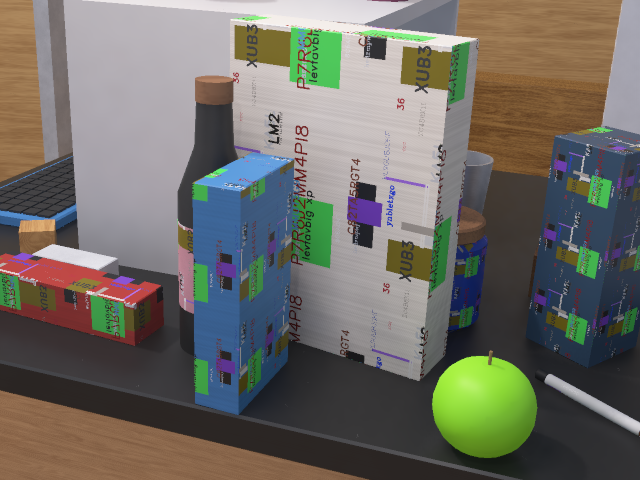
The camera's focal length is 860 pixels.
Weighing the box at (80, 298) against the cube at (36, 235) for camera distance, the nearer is the box.
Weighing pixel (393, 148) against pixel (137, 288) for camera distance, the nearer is pixel (393, 148).
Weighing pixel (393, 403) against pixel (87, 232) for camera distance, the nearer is pixel (393, 403).
